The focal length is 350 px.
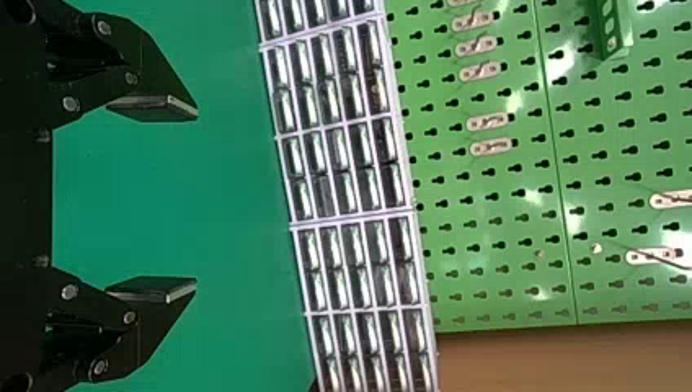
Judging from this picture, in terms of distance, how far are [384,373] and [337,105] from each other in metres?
0.480

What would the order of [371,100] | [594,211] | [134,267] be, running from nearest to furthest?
[134,267]
[371,100]
[594,211]

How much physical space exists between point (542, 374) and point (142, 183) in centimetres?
70.1

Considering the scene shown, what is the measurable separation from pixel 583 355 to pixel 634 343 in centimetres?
9.4

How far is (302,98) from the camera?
0.623 metres

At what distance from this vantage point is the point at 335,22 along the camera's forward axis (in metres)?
0.600

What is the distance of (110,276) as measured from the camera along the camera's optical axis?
0.305 meters

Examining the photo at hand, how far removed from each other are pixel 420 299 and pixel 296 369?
245mm

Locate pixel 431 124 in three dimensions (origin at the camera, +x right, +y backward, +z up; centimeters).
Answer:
(17.2, -72.2, 15.2)

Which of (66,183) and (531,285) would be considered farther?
(531,285)

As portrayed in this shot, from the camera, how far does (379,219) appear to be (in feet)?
2.003

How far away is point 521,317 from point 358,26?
640mm

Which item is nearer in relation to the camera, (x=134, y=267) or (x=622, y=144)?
(x=134, y=267)

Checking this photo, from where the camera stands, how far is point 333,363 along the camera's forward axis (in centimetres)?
64.7

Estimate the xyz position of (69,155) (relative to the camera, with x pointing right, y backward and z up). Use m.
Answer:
(-0.224, -0.280, 0.035)

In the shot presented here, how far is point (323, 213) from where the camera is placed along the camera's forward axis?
2.094 ft

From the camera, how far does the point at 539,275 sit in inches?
27.44

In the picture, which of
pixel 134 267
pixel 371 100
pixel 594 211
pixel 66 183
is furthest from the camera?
pixel 594 211

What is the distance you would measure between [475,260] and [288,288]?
385mm

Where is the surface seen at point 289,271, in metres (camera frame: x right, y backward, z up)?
(-0.103, -0.628, -0.129)

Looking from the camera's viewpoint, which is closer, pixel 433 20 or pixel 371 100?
pixel 371 100

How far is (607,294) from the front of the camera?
0.670 m

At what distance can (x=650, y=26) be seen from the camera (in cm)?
61.8
